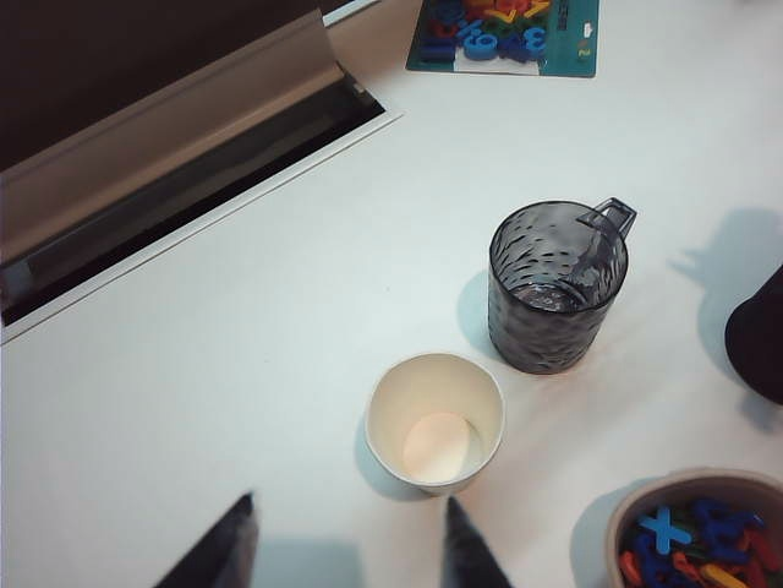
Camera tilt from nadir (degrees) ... 30 degrees
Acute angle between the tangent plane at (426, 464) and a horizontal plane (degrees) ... 4 degrees
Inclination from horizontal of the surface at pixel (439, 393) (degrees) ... 84 degrees
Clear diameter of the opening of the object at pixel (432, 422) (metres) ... 0.068 meters
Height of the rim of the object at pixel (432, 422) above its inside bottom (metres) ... 0.079 meters
